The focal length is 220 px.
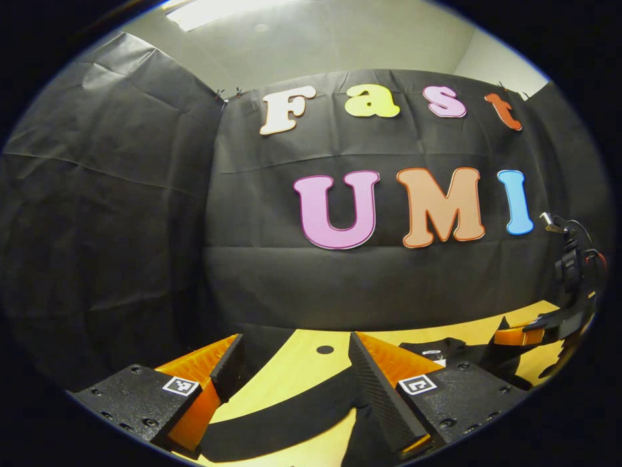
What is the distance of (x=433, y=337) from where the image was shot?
1.654ft

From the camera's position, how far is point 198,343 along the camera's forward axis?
0.65m

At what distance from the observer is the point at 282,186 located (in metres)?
0.78

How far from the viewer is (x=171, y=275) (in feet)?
1.94

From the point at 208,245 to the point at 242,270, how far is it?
213 mm

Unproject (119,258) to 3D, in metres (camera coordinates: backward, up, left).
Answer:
(-0.385, -0.075, 0.516)

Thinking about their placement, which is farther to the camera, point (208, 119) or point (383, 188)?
point (208, 119)

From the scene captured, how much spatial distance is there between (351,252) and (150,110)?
3.057ft

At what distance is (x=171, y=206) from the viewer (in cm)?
62.0

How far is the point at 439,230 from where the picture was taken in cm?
60.1

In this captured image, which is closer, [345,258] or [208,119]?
[345,258]

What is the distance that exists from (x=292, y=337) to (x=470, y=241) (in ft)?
2.31

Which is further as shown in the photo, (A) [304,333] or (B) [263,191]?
(B) [263,191]

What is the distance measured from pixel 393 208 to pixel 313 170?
1.071 feet

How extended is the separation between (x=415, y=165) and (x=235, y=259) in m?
0.79

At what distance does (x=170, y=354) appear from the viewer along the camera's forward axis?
46.7cm

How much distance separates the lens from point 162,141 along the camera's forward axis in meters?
0.55

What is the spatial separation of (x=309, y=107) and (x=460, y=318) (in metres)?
1.16

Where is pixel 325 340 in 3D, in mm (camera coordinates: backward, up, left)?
(-589, -386, -52)

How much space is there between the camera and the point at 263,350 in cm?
71.5

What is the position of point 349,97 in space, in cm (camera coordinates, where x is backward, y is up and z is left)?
(-73.6, 68.2, -18.3)
